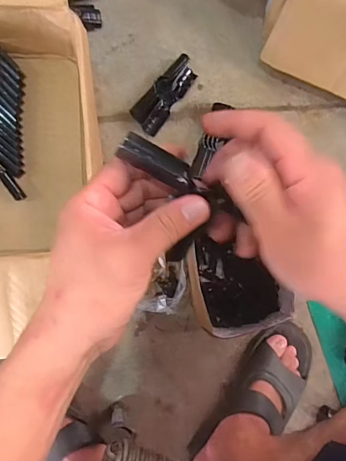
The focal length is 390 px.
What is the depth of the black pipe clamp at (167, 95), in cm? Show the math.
Endpoints: (189, 57), (135, 120)
Physical span ≈ 13.7 cm
Apparent span = √((189 − 135)² + (120 − 57)²) = 83 px
Distance from the camera = focal length × physical span / apparent span = 390 × 13.7 / 83 = 64.4 cm
